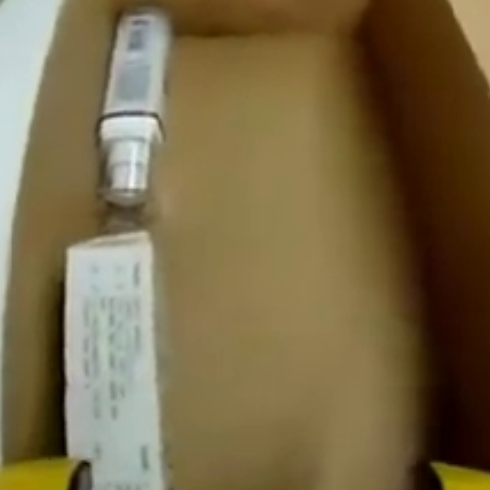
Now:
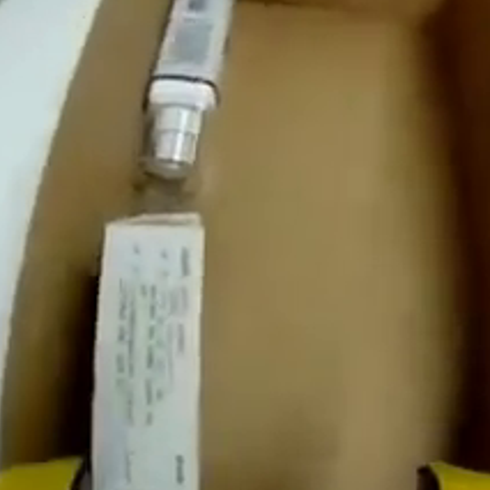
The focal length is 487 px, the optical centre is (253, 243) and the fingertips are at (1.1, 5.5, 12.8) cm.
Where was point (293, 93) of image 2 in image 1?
[233, 114]
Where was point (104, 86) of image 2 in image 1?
[59, 128]
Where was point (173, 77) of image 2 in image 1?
[120, 113]
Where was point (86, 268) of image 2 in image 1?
[56, 289]
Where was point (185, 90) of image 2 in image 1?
[132, 125]
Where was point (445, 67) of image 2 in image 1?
[375, 70]
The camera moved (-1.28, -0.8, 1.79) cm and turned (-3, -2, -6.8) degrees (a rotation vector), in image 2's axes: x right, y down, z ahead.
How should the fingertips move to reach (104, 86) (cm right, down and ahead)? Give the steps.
In image 1: (59, 128)
Lens distortion: too large to triangulate
Depth: about 14.8 cm
Right of the camera: about -4.9 cm
Down from the camera: about -5.2 cm
From the fingertips = (right, down, depth) - fingertips = (-4.9, -5.2, 14.8) - (1.1, 5.5, 12.8) = (-6.0, -10.7, 2.0) cm
Between the fingers? no
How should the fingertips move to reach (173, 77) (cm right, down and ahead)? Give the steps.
In image 1: (120, 113)
Lens distortion: too large to triangulate
Depth: about 19.1 cm
Right of the camera: about -3.3 cm
Down from the camera: about -6.9 cm
From the fingertips = (right, down, depth) - fingertips = (-3.3, -6.9, 19.1) - (1.1, 5.5, 12.8) = (-4.4, -12.4, 6.3) cm
Between the fingers? no
